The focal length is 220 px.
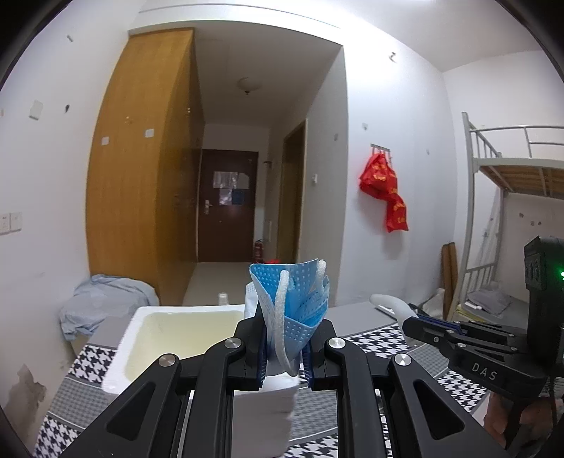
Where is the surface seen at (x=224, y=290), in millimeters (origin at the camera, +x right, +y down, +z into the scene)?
(-741, 559, 2612)

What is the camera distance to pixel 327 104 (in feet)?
5.287

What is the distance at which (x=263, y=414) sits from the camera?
0.494 ft

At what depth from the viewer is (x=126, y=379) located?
4.84 inches

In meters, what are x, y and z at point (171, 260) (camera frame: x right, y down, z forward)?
(-0.964, 0.132, 1.683)

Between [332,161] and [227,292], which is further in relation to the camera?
[227,292]

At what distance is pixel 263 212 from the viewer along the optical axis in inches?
154.06

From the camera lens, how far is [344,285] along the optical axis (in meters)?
1.549

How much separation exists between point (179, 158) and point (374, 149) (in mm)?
1702

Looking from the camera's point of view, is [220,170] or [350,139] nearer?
[350,139]

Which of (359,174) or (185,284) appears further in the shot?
(185,284)

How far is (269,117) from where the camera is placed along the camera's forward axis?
3128mm

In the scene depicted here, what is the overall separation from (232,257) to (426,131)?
358.2 cm

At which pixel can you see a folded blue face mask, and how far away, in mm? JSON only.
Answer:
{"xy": [296, 299], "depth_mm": 84}

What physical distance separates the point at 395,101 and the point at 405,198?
2.957ft

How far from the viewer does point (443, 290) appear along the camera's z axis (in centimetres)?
180.8

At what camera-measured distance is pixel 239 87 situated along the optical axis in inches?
84.08

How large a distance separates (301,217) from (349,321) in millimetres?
1729
